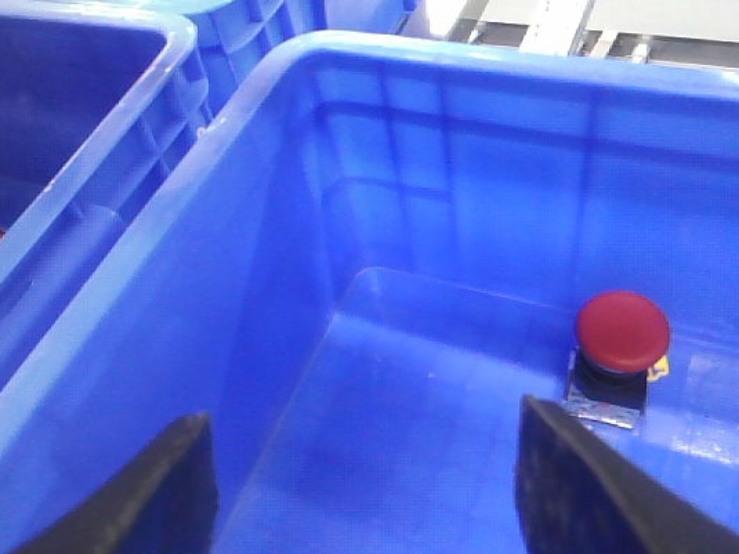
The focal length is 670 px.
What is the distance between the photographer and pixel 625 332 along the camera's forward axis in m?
0.279

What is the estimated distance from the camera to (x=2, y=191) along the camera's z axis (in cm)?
49.7

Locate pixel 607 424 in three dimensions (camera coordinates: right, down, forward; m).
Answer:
(0.114, 0.071, 0.327)

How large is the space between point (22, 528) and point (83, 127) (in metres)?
0.271

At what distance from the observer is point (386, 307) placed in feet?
1.274

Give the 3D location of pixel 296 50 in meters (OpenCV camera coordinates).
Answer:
(-0.032, -0.098, 0.293)

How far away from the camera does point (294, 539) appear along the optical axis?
31.6 centimetres

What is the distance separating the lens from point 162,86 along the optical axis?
29.8 centimetres

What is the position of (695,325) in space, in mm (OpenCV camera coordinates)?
(159, 24, 335)

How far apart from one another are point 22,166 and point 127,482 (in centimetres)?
45.6

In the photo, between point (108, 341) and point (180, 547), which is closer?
point (180, 547)

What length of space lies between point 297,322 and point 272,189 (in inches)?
3.26

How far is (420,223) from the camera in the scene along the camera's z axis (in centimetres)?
35.7

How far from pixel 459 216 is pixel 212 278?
13.2 centimetres

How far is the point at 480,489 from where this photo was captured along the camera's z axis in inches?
12.57

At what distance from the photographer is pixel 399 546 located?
1.015 ft

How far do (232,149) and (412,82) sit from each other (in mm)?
81

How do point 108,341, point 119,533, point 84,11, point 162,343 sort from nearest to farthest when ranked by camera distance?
point 119,533
point 108,341
point 162,343
point 84,11

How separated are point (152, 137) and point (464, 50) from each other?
0.140m

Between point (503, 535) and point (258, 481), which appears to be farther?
point (258, 481)

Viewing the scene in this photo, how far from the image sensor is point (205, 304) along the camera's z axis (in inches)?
10.62

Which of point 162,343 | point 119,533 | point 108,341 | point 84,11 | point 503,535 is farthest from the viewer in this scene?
point 84,11
